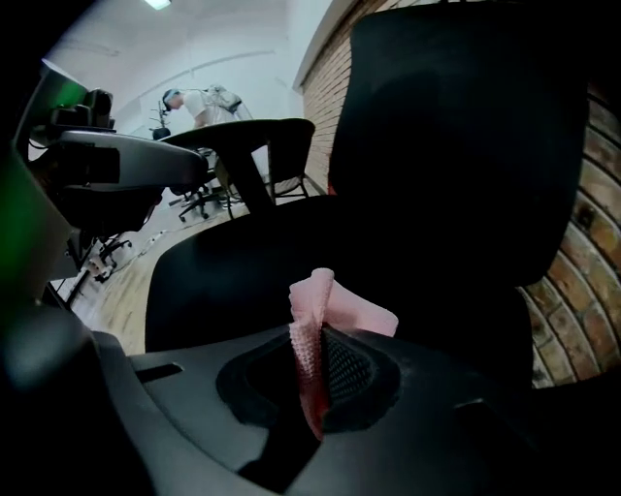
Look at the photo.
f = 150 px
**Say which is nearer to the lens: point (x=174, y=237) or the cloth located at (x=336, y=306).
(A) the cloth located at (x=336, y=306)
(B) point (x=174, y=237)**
(A) the cloth located at (x=336, y=306)

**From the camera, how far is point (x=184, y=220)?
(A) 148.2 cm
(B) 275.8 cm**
(A) 148.2 cm

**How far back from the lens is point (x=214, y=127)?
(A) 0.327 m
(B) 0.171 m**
(B) 0.171 m

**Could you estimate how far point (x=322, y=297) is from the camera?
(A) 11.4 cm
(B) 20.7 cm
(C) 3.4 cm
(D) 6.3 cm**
(A) 11.4 cm

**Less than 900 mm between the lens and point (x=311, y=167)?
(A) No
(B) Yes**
(A) No

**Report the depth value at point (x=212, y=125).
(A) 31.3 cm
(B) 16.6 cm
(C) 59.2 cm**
(B) 16.6 cm

